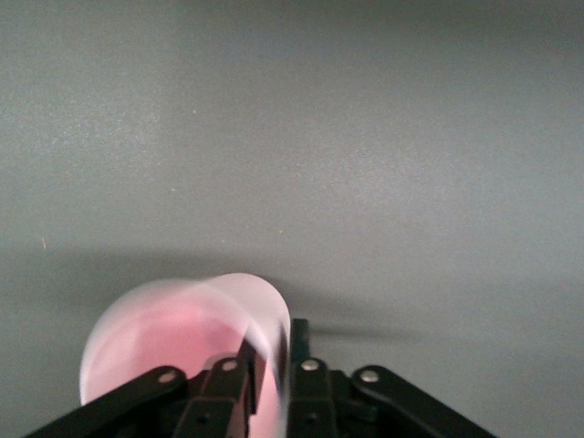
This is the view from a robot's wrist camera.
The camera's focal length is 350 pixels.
Depth of the surface at (161, 16) from the viewer?
I'd estimate 0.198 m.

Depth of the surface at (376, 354) from the viewer?
I'd estimate 0.212 m.

Depth of the cup at (155, 338) from the viewer?
I'd estimate 0.194 m.

Depth of the surface at (379, 311) from the viewer?
I'd estimate 0.211 m.

